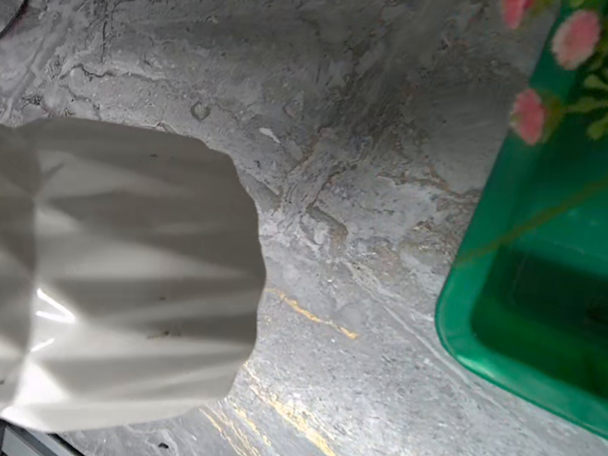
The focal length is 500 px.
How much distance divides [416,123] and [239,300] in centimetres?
16.3

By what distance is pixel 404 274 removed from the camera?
27.1 centimetres

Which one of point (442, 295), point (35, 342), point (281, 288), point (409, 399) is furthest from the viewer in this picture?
point (281, 288)

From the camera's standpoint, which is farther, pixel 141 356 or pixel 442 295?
pixel 442 295

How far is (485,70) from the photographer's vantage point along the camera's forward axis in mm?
261

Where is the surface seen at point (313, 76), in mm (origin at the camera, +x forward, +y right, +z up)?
(287, 3, 79)

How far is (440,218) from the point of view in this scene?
266 mm

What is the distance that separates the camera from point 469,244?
0.671 ft

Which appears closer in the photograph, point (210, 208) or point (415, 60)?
point (210, 208)

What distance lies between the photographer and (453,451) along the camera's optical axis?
26.2 cm

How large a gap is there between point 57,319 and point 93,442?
278mm

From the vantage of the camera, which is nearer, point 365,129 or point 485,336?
point 485,336

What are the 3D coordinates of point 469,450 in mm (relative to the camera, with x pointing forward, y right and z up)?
(260, 71, -95)

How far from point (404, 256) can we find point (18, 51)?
13.31 inches

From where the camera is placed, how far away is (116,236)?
113 mm

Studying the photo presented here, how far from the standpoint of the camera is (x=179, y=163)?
13.5 cm

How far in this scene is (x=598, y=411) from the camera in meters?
0.194

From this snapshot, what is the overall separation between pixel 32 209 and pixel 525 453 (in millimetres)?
236

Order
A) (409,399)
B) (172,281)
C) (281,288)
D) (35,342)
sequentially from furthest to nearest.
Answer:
(281,288)
(409,399)
(172,281)
(35,342)

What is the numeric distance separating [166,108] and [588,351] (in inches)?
9.62

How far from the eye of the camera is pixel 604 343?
0.244 metres

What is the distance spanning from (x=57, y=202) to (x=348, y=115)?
19.8 cm

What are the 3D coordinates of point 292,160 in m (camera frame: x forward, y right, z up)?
(0.290, -0.009, 0.036)
